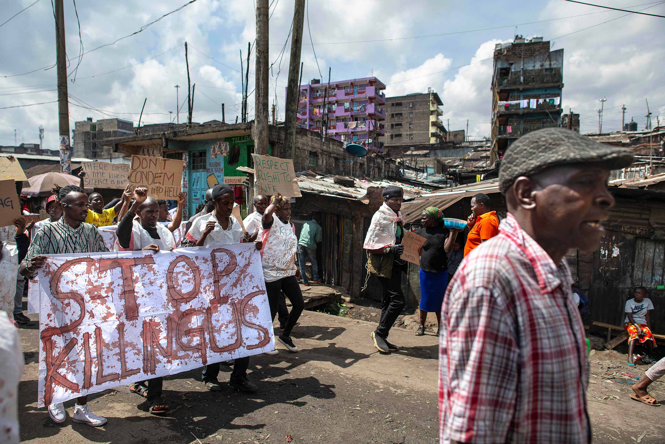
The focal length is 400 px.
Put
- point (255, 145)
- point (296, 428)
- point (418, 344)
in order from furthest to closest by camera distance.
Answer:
point (255, 145)
point (418, 344)
point (296, 428)

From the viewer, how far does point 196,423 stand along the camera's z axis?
3.55 metres

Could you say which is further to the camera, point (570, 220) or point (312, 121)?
point (312, 121)

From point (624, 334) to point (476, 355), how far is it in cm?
675

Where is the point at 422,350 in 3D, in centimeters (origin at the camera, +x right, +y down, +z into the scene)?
(131, 187, 587)

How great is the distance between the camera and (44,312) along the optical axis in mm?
3361

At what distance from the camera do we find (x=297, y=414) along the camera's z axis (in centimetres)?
377

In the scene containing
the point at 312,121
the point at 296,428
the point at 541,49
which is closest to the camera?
the point at 296,428

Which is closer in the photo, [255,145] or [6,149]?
[255,145]

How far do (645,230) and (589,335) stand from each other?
1934 millimetres

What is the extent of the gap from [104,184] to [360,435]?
23.8ft

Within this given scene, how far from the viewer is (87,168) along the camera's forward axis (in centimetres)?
794

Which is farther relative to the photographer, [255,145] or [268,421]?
[255,145]

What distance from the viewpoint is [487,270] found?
1.24m

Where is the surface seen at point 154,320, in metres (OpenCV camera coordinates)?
(-1.71, 0.94, 3.86)

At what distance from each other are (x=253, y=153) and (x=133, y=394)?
945cm

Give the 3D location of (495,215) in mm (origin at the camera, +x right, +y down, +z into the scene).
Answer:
(2334, -91, 5777)

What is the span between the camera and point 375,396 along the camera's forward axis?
13.8ft

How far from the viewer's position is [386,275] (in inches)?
216

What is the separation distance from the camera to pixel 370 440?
3.39 meters

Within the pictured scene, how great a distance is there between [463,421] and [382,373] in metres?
3.89

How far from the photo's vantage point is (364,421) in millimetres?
3697

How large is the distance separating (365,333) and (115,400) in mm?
3626
